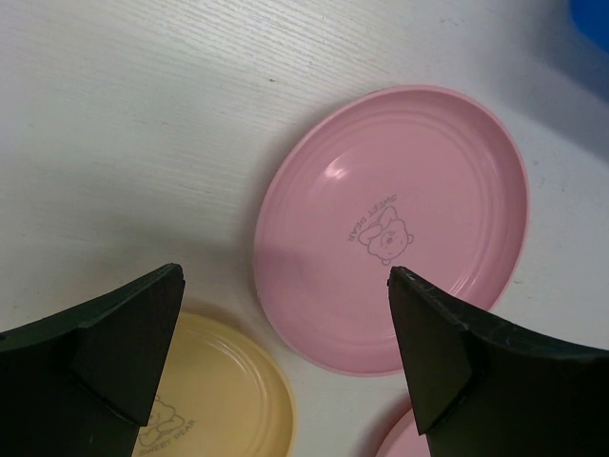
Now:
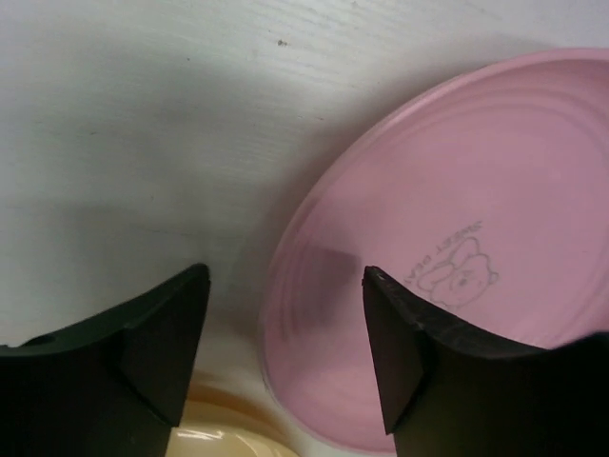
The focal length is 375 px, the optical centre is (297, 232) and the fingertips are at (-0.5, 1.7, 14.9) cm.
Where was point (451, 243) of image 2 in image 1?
[378, 209]
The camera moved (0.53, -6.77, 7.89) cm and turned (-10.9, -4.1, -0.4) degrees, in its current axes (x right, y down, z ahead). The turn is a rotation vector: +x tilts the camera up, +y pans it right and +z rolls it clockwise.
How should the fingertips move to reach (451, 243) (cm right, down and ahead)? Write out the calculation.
Match in image 1: (378, 209)
Lens distortion: small
With the camera's turn undone = (378, 209) rotated by (10.9, 4.1, 0.4) degrees = (410, 135)
Parallax in y = 135 − 243 = -108 px
Pixels from centre = 135 − 232 = -97 px
Depth = (focal length × move down − pixels from centre × move ahead) / parallax = (375 × (-6.77) − (-97) × 7.89) / (-108) = (-2538.75 − (-765.33)) / (-108) = -1773.42 / (-108) = 16.4 cm
Right of the camera = (x − centre x) × depth / focal length = (451 − 297) × 16.4 / 375 = 6.7 cm
Down from the camera = (y − centre y) × depth / focal length = (243 − 232) × 16.4 / 375 = 0.5 cm
Offset = (right, down, depth) − fingertips = (6.7, 0.5, 16.4) − (-0.5, 1.7, 14.9) = (7.2, -1.2, 1.5) cm
Between the fingers? no
